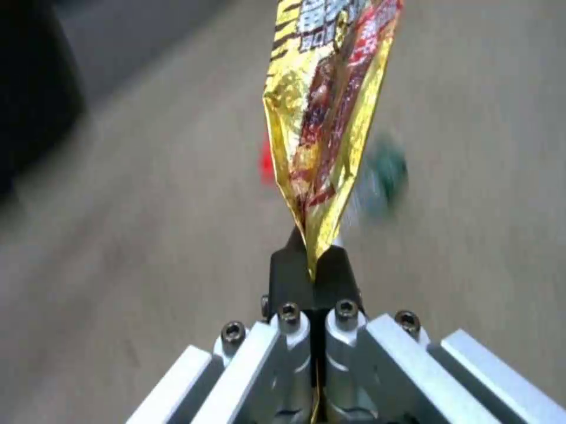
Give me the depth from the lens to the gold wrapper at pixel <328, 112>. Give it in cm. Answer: 12.0 cm
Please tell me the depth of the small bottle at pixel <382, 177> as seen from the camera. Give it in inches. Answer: 15.2 in
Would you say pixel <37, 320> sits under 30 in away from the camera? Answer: Yes
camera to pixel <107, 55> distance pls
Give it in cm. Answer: 77.0 cm
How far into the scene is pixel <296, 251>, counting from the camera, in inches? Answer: 4.7 in
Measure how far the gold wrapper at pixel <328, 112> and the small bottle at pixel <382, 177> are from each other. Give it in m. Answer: 0.289 m
